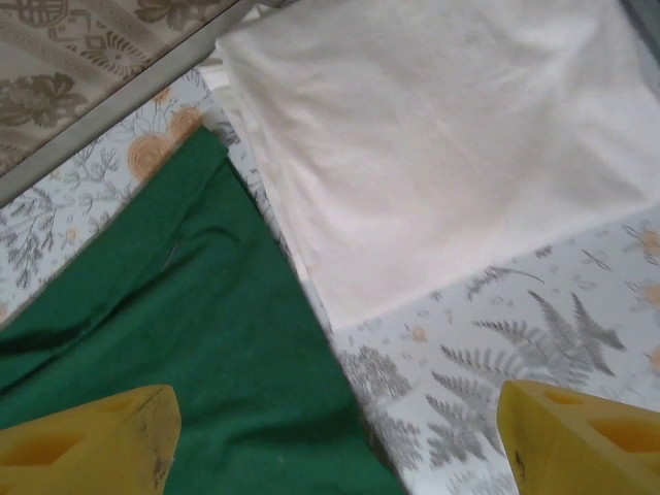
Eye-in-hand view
In three-dimensional space, how far apart are point (369, 399) and the folded cream-white t-shirt at (432, 133) (cm)? -> 19.4 centimetres
Compute the depth of point (538, 184) in camera coordinates. Answer in cm. -> 24.9 centimetres
Please give distance of point (538, 184) from point (589, 257). Answer in cm. -> 6.8 centimetres
Compute the depth of the folded cream-white t-shirt at (432, 133) in camera coordinates. Answer in cm. -> 25.8 centimetres
If I'm looking through this camera, how far away is point (426, 226) (cm)? -> 26.0 centimetres
